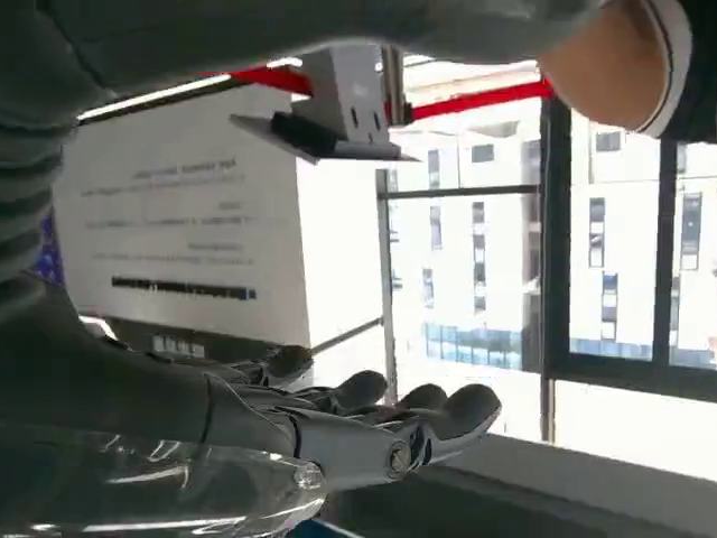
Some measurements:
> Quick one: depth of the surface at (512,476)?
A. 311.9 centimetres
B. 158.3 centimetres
A
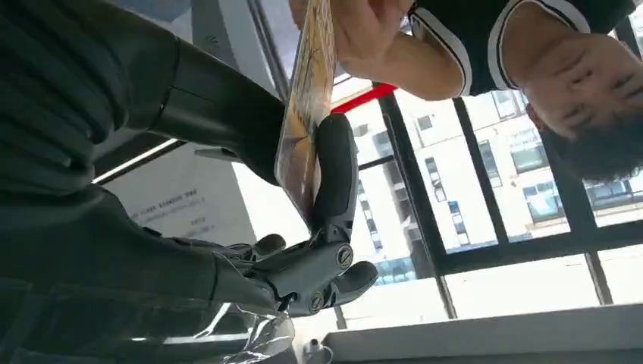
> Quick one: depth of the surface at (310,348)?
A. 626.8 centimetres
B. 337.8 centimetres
B
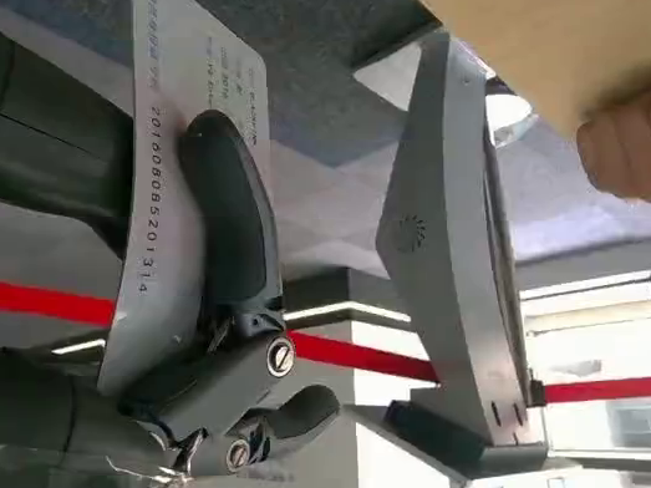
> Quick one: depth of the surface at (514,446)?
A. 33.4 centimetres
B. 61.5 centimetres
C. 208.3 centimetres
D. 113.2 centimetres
D
